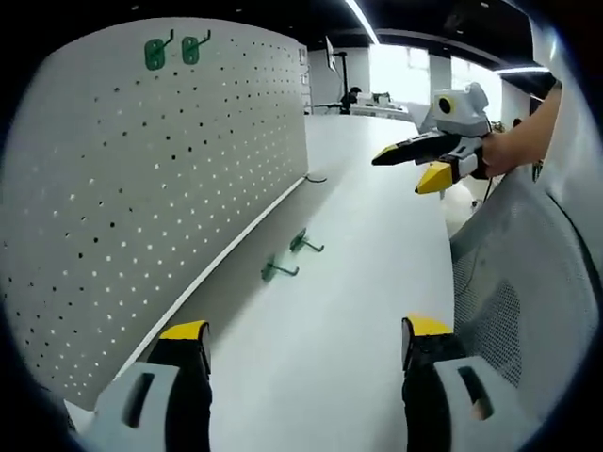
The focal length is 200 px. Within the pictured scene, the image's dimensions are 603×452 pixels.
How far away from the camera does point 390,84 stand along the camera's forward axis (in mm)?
3826

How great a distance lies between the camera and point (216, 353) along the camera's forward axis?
7.23 inches

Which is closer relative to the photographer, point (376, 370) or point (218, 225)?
point (376, 370)

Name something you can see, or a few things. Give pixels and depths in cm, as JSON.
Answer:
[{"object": "white pegboard mounting plate", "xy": [160, 179], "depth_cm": 17.9}, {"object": "white table", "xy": [378, 283], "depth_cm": 24.7}]

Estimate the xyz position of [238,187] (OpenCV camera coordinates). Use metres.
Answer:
(-0.106, -0.069, 0.307)

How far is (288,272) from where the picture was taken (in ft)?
0.894

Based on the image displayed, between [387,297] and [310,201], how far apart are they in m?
0.258

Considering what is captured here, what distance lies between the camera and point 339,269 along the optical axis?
274mm

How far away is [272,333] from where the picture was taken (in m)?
0.206

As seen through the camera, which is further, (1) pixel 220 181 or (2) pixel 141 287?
(1) pixel 220 181

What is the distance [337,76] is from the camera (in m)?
3.832

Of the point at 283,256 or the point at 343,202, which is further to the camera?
the point at 343,202

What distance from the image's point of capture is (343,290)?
9.68 inches

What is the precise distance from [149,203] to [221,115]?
0.155 meters

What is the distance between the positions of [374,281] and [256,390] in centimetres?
19.9

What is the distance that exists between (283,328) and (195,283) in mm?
150

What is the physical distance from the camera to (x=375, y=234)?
0.324 m

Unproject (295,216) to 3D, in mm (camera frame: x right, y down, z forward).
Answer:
(-16, -27, 384)
